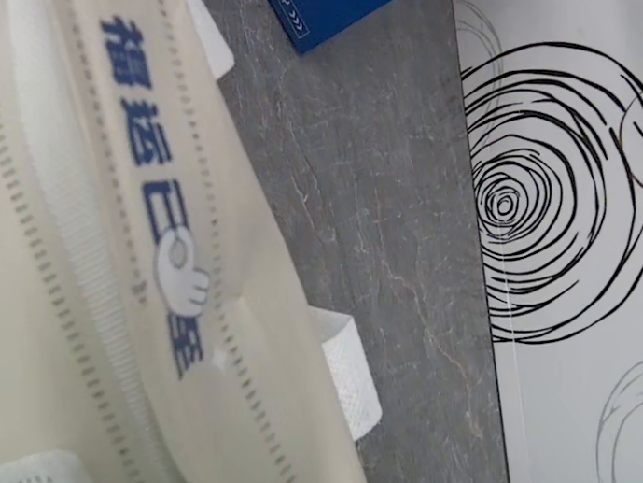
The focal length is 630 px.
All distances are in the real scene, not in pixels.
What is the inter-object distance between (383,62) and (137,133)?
54.8 cm

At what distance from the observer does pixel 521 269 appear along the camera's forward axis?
70.3 cm

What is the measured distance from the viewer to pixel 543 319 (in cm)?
68.2

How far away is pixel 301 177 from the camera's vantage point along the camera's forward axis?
0.510 metres

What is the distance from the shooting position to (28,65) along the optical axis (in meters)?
0.107

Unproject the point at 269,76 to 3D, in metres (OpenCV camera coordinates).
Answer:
(-0.042, -0.122, 0.505)

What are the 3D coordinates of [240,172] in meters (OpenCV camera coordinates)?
(-0.015, -0.012, 0.118)

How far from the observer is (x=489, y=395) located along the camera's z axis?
0.647m

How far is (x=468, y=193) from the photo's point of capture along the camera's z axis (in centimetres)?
69.1

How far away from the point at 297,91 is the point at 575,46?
0.346 meters

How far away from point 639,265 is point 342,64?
1.142 feet

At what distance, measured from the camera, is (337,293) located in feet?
1.683

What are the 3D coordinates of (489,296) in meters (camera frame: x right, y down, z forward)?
(0.195, 0.060, 0.723)

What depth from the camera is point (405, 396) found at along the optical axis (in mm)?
552

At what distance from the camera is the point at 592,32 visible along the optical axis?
671 mm
